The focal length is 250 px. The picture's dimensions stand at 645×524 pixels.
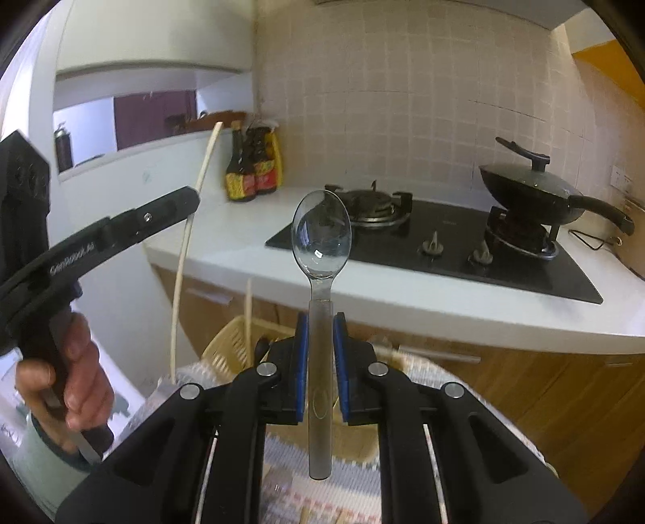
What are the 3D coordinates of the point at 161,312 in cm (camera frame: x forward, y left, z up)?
(60.5, 46.9, -14.8)

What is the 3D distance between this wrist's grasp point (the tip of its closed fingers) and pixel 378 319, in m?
0.233

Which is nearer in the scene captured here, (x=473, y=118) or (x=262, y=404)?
(x=262, y=404)

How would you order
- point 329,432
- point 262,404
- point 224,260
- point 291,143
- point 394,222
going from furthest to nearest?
1. point 291,143
2. point 394,222
3. point 224,260
4. point 329,432
5. point 262,404

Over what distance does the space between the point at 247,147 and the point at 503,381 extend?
93.3 centimetres

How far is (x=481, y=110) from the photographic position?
1.835 ft

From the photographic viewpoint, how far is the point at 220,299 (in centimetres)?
48.7

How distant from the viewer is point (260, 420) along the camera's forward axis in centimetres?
6.0

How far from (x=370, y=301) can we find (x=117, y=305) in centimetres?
59.8

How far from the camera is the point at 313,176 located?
0.904 meters

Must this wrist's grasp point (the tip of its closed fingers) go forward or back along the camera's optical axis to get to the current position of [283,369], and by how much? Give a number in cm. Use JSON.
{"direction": "back", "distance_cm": 4.6}

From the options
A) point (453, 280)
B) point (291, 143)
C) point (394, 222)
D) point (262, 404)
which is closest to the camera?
point (262, 404)

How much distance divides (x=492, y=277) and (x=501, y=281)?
0.060ft

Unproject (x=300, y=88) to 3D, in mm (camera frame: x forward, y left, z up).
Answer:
(739, 75, 632)

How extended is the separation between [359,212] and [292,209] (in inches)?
8.03

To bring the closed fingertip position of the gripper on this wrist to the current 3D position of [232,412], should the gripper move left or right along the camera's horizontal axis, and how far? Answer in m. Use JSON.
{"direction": "left", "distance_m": 0.027}

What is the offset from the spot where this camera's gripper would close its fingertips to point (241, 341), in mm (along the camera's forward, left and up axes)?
(130, 92, -53)

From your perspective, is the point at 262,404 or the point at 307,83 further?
the point at 307,83

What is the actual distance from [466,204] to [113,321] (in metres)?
1.116

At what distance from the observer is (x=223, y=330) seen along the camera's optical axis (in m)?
0.246

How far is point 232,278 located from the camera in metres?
0.424

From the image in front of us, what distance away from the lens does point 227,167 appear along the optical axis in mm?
722

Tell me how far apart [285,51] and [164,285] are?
912 mm

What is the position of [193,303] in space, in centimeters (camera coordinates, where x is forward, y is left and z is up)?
(56.1, 32.4, -10.5)

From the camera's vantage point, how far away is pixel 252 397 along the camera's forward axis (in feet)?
0.214

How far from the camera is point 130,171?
0.439 metres

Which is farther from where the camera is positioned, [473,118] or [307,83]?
[307,83]
